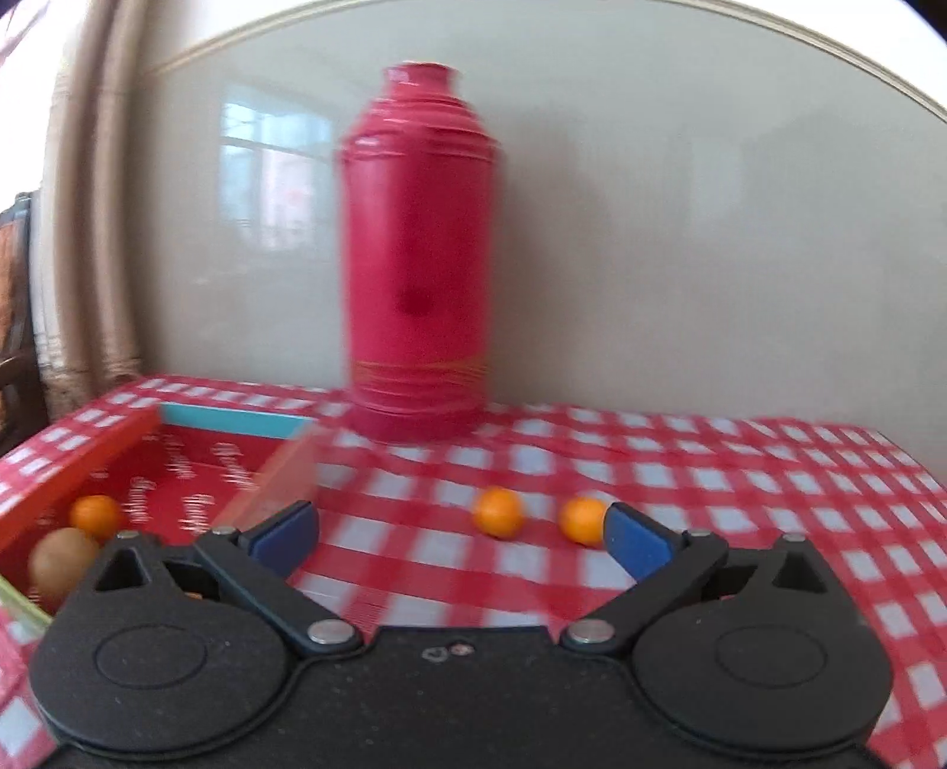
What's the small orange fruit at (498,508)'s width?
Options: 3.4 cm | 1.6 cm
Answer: 3.4 cm
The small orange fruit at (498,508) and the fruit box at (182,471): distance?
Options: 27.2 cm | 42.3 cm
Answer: 27.2 cm
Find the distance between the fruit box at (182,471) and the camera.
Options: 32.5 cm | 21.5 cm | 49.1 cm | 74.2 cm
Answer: 32.5 cm
